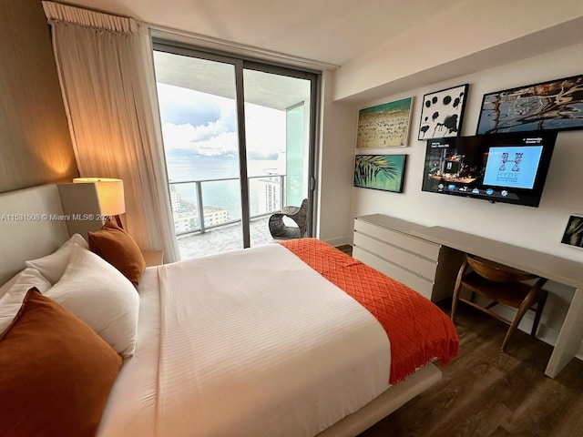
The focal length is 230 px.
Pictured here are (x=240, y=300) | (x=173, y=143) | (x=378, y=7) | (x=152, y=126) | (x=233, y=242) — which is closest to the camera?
(x=240, y=300)

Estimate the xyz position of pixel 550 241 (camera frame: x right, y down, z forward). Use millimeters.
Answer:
(1981, 178, 1784)

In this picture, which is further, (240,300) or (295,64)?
(295,64)

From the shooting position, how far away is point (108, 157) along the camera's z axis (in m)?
2.20

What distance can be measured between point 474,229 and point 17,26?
390 cm

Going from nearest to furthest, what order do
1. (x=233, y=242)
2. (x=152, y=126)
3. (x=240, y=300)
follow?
(x=240, y=300)
(x=152, y=126)
(x=233, y=242)

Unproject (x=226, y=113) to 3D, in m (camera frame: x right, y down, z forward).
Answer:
(-0.83, -1.33, 2.96)

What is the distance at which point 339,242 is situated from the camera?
3.85m

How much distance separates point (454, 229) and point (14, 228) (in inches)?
129

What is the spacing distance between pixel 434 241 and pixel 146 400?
2233 millimetres

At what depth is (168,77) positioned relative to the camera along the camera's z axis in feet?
9.62

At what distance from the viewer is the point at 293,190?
4332 mm

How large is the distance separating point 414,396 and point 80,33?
3.54 metres

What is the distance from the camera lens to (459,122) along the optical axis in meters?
2.21

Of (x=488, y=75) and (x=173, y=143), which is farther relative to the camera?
(x=173, y=143)

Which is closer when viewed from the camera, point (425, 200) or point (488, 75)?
point (488, 75)

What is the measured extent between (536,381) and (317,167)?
2.91 meters

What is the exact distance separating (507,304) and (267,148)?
3.33 m

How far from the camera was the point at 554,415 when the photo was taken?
52.9 inches

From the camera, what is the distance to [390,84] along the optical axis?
2463 millimetres

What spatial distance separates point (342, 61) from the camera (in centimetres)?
289

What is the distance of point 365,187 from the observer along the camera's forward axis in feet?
11.2

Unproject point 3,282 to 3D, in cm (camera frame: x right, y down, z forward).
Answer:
(-128, 28, 103)
